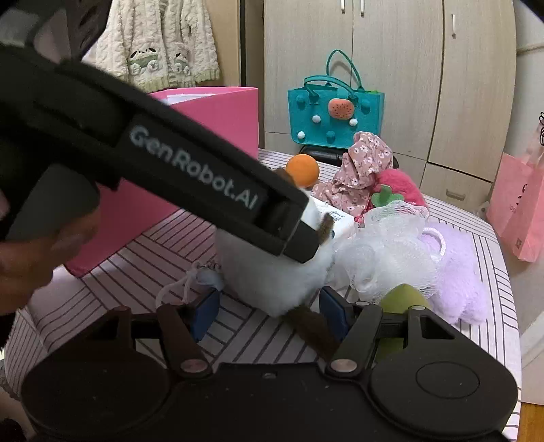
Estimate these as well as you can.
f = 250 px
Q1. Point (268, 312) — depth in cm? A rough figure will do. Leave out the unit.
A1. 14

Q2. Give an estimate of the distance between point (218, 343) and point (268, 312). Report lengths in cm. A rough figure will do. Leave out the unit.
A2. 4

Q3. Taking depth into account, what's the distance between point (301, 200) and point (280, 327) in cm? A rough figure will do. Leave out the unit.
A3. 11

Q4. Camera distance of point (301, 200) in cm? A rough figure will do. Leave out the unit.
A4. 7

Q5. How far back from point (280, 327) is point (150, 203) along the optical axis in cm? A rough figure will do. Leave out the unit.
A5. 7

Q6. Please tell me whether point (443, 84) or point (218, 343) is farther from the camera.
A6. point (443, 84)

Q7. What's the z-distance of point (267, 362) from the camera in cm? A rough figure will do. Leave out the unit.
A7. 13

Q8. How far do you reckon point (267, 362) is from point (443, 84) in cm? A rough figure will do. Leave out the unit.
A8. 104

